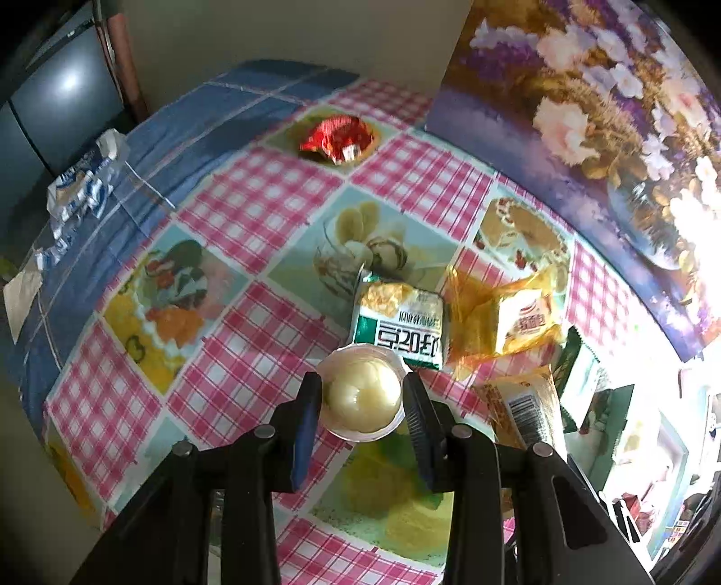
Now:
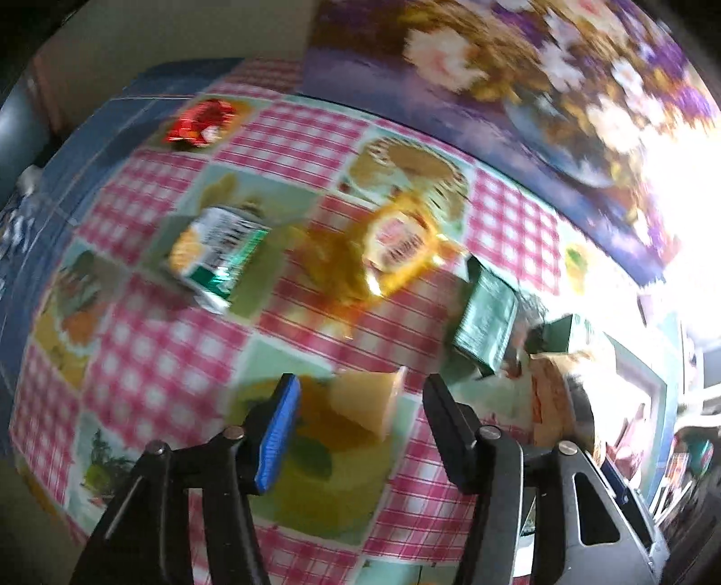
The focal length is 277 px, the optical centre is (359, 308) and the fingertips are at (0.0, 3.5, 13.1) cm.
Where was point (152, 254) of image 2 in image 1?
[281, 266]
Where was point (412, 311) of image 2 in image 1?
[525, 369]
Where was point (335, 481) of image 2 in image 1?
[440, 510]
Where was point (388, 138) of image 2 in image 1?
[510, 199]
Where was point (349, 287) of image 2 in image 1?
[481, 342]
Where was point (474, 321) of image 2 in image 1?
[572, 386]
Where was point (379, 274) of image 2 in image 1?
[508, 337]
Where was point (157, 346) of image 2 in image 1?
[283, 367]
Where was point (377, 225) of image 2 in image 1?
[516, 297]
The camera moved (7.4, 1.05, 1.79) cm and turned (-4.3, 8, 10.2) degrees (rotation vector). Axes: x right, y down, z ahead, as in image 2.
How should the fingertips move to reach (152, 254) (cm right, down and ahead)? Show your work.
Same point in image 1: (281, 266)
Lens distortion: too large to triangulate
Estimated depth ≈ 17.5 cm
Right of the camera ≈ -16.8 cm
Down from the camera ≈ -4.4 cm
From the fingertips = (right, down, depth) − fingertips = (-16.8, -4.4, 17.5) − (0.0, 3.5, 13.1) = (-16.8, -7.9, 4.4) cm
Would the fingertips close on that exact spot? no
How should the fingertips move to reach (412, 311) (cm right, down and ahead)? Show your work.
Same point in image 1: (525, 369)
Lens distortion: too large to triangulate
Estimated depth ≈ 19.4 cm
Right of the camera = (x − centre x) × depth / focal length = (412 − 359) × 19.4 / 277 = 3.7 cm
Down from the camera = (y − centre y) × depth / focal length = (311 − 308) × 19.4 / 277 = 0.2 cm
From the fingertips = (right, down, depth) − fingertips = (3.7, 0.2, 19.4) − (0.0, 3.5, 13.1) = (3.7, -3.3, 6.3) cm
Would the fingertips close on that exact spot? no
